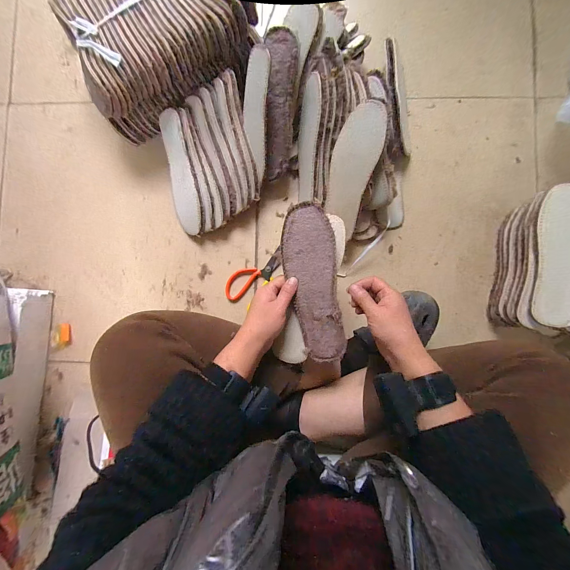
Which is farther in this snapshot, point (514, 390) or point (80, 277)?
point (80, 277)

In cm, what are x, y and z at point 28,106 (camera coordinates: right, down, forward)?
(-63.6, -44.3, 65.2)

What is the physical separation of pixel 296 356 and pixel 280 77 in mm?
477

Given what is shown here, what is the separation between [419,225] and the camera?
1.891ft

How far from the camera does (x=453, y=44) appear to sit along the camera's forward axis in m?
0.60

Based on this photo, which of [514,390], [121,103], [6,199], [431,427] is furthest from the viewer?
[6,199]

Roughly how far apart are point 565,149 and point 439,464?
0.67 meters

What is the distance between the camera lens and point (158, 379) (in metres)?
0.37

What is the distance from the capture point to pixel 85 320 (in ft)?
1.96

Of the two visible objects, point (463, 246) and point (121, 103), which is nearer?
point (121, 103)

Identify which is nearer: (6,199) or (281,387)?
(281,387)

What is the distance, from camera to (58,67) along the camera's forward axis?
2.122 feet

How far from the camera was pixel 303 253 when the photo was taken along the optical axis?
0.40 metres

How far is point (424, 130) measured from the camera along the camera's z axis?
58.1 cm

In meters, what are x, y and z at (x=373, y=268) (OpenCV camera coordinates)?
(0.193, -0.037, 0.574)

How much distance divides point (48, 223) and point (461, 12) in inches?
42.67

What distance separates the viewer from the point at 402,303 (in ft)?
1.20

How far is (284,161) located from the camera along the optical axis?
1.740 feet

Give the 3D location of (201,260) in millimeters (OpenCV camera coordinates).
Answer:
(-188, -56, 594)

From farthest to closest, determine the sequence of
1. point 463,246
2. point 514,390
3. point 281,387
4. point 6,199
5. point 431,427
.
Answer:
point 6,199 > point 463,246 > point 281,387 > point 514,390 > point 431,427

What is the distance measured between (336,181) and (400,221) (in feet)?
0.57

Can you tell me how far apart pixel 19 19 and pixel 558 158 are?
1300 millimetres

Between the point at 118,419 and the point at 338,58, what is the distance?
2.155 ft
